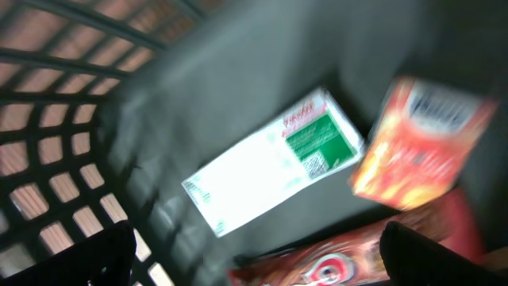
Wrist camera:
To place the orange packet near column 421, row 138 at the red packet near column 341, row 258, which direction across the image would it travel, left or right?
left
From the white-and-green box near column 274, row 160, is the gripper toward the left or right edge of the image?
left
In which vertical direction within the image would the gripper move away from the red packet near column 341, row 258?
up
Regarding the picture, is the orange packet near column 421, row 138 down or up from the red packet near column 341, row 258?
up
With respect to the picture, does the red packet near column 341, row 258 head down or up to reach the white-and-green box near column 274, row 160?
up
